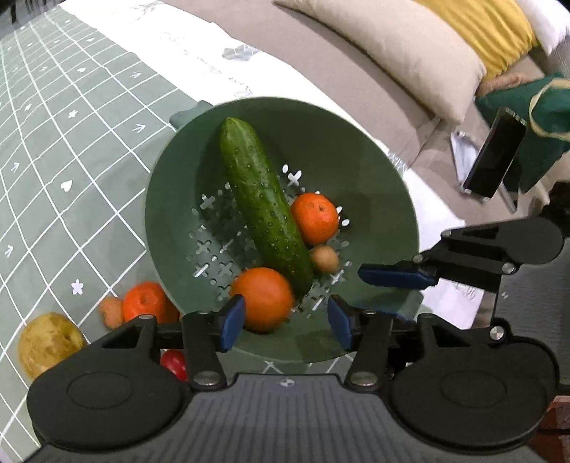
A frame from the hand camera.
> Tell me: point (x=86, y=193) or the red fruit at (x=175, y=363), which is nearer the camera?
the red fruit at (x=175, y=363)
> What is the true 3D distance from the phone at (x=495, y=152) to the green colander bowl at (x=356, y=150)?
28.0 centimeters
> Looking at this photo, what's the depth of point (x=387, y=438)?
3.9 centimeters
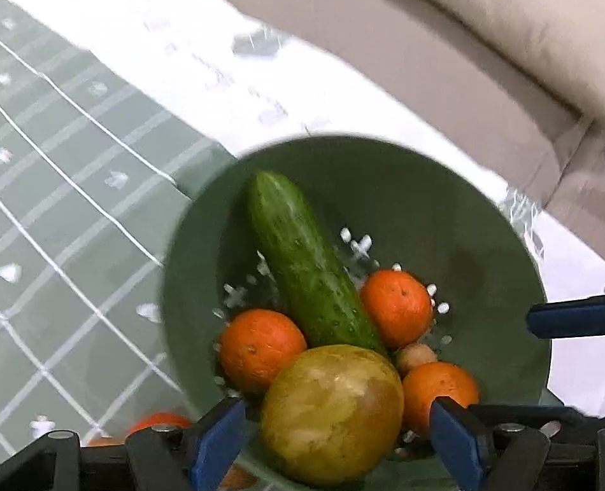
> Tell me: the small brown nut at (x=414, y=358) or the large yellow-green pear-like fruit at (x=334, y=417), which is nearer the camera?
the large yellow-green pear-like fruit
> What is the true 3D distance from the large yellow-green pear-like fruit at (x=334, y=417) to the small brown nut at (x=414, y=358)?
9.4 centimeters
> Looking at this photo, what's the depth of the cucumber at (x=302, y=271)?
24.2 centimeters
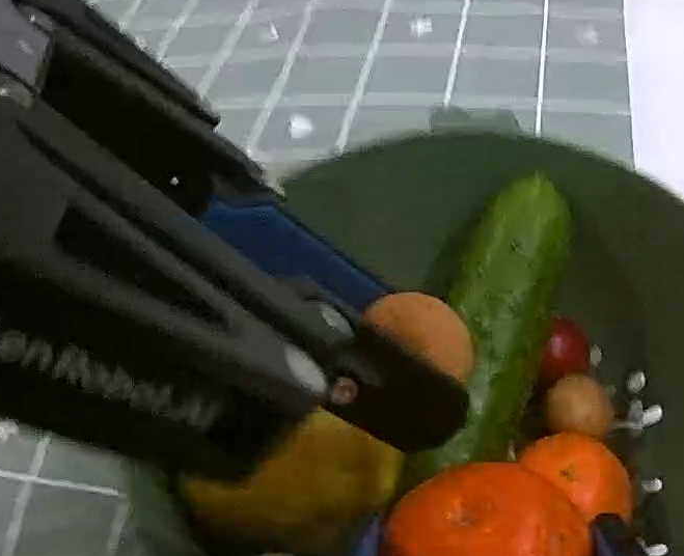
> Tell me: point (x=528, y=477) or the bumpy cucumber at (x=511, y=311), which is nearer the camera?
point (x=528, y=477)
> What is the true 3D distance from the smooth yellow pear at (x=303, y=497) to the bumpy cucumber at (x=511, y=311)?
9.2 centimeters
> Looking at this photo, what's the depth of the smooth yellow pear at (x=303, y=497)?
20.3 centimeters
